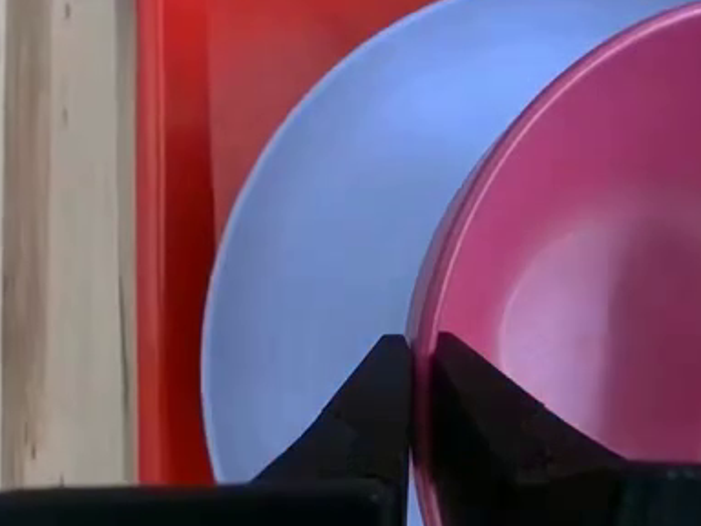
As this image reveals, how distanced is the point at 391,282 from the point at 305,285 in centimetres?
3.1

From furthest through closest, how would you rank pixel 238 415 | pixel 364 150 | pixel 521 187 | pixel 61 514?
pixel 364 150
pixel 238 415
pixel 521 187
pixel 61 514

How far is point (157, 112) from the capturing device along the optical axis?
0.699 ft

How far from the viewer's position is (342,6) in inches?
9.22

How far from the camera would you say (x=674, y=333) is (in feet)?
0.471

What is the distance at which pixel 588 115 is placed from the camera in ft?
0.391

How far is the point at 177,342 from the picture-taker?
0.665ft

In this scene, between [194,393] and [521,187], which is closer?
[521,187]

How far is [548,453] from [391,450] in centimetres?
1.6

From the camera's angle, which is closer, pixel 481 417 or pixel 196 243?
pixel 481 417

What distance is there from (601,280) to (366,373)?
82mm

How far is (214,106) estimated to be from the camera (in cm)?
22.8

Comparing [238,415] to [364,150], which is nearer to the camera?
[238,415]

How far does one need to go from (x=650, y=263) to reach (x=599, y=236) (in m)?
0.015

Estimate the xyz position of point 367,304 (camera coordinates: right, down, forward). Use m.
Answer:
(0.006, 0.015, 0.213)

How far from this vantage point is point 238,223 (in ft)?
0.629

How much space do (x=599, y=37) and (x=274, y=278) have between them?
0.142m

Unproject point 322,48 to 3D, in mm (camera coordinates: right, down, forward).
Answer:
(-11, -85, 232)

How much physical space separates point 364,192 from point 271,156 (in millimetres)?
42

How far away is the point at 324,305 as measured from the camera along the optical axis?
0.693 feet

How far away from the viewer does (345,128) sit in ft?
0.670

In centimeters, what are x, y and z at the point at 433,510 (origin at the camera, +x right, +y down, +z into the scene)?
(1.3, 3.7, 9.0)

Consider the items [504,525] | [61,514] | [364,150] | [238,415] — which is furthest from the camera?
[364,150]
